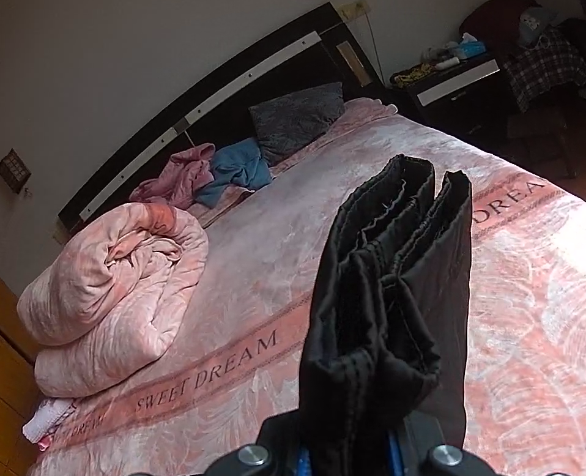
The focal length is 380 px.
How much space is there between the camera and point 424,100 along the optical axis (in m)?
1.597

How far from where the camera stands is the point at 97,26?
1701mm

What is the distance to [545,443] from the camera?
0.802 feet

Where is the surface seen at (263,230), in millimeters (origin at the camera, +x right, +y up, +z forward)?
(-89, 24, 1154)

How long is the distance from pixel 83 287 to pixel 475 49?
1.898 m

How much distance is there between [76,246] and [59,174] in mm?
1492

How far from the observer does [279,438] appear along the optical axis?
83 millimetres

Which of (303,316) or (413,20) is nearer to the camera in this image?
(303,316)

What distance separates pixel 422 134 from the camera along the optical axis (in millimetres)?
1094

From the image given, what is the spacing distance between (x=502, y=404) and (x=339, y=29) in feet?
6.350

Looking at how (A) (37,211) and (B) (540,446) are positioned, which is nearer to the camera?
(B) (540,446)

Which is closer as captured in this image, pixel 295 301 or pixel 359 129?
pixel 295 301

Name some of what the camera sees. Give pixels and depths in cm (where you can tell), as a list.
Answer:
- pants [391, 290]
- nightstand [458, 82]: 154.8 cm
- headboard [226, 100]: 189.9 cm
- grey pillow [296, 119]: 170.0 cm

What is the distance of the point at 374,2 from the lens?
1.724 m

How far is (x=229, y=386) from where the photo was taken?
624 millimetres

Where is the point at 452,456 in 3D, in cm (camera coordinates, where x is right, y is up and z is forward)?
(3.4, -4.7, 6.6)

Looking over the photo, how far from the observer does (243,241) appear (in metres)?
1.190

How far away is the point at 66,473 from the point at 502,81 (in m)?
2.335
